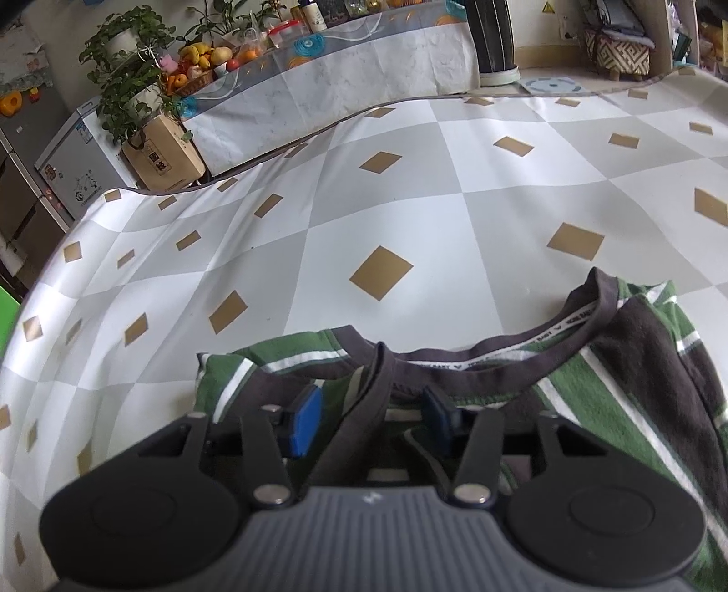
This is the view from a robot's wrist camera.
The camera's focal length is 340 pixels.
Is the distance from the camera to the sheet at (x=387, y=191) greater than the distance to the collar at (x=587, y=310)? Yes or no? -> yes
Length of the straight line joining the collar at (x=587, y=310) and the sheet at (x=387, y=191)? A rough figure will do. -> ~25 cm
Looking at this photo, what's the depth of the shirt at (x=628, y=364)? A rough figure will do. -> ~13 cm
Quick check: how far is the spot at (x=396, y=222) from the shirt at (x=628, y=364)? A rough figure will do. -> ~24 cm
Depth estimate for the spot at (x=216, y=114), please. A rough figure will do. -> ~112 cm
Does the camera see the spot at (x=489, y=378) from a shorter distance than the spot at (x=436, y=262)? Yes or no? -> yes
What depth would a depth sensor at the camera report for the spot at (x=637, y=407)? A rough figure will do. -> ~12 cm
